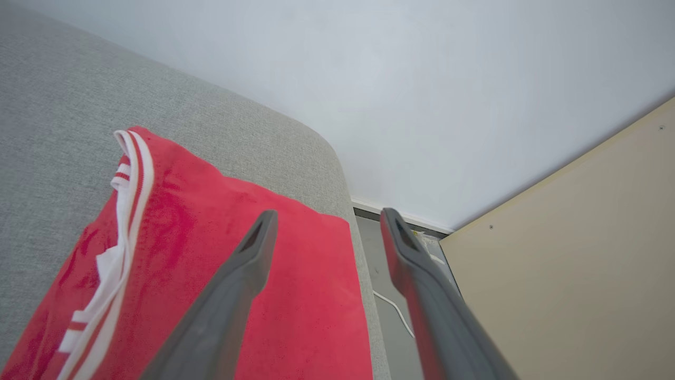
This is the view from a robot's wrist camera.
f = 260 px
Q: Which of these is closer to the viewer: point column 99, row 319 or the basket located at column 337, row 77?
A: Not in view
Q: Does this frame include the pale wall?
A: Yes
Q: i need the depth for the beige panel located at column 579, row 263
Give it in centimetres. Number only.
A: 63.9
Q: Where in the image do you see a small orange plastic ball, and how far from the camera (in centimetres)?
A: No small orange plastic ball in view
